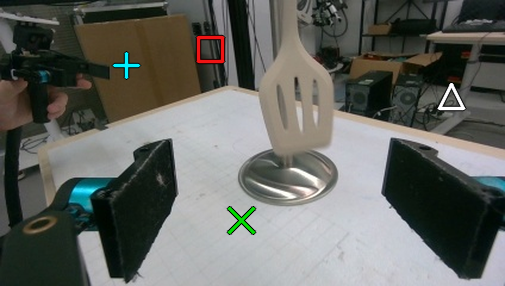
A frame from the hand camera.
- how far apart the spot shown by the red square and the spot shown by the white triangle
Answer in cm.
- 210 cm.
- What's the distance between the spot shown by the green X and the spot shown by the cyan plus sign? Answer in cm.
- 191 cm.
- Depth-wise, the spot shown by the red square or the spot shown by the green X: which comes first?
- The spot shown by the green X.
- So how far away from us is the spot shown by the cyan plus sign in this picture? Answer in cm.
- 186 cm.
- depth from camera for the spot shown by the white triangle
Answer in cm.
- 214 cm.
